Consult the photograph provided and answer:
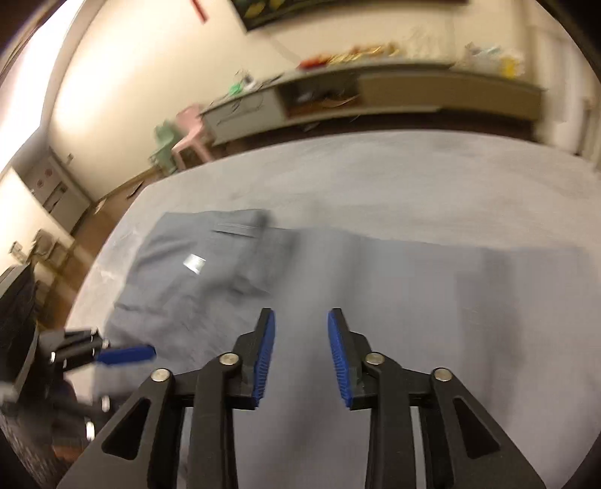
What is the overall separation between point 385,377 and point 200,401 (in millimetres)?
53

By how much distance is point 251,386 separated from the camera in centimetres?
5.9

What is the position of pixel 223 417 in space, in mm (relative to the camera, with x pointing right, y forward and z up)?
(-19, 44, -41)

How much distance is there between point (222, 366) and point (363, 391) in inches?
1.72

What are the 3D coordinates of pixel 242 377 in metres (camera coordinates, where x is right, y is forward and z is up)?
(-0.017, 0.062, -0.038)

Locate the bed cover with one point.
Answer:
(412, 177)

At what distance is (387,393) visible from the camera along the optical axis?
0.053 m

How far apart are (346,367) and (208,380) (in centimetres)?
4.3

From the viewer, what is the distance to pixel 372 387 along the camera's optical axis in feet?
0.197

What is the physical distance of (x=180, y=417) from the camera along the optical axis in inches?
2.03

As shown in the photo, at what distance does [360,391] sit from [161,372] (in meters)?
0.063

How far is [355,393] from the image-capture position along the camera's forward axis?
0.059 metres

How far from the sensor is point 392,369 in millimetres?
63

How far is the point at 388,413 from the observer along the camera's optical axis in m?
0.046

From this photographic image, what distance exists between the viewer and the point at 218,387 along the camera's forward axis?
54mm
